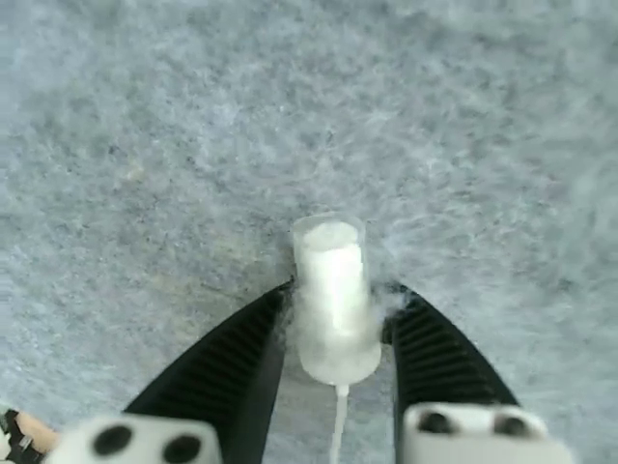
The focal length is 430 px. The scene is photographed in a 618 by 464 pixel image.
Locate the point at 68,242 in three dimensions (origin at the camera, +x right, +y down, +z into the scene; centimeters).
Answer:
(-7.3, 0.3, 13.2)

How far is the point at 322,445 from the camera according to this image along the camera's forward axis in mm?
171

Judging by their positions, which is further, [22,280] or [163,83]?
[22,280]

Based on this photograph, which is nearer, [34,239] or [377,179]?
[377,179]

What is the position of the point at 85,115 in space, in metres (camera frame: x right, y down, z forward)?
(-0.057, -0.029, 0.111)

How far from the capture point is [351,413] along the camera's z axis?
159 mm

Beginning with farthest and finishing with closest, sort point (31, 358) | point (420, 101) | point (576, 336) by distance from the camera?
point (31, 358) → point (576, 336) → point (420, 101)

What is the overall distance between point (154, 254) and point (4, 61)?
0.201ft

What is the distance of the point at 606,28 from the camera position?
0.088m

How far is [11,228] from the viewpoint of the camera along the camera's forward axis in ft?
0.433

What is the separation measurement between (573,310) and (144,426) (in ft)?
0.379

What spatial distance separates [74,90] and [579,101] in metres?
0.118

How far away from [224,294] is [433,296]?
2.49 inches

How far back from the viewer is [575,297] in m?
0.123

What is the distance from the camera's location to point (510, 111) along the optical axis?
99mm

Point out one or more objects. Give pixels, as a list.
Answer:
- dip tube [338, 425]

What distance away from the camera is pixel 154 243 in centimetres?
12.9

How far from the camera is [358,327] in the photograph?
0.375ft
